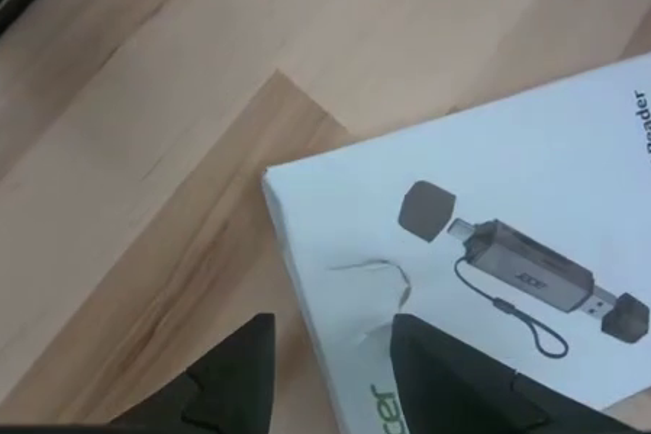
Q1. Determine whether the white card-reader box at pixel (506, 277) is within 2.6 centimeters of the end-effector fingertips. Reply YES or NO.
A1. NO

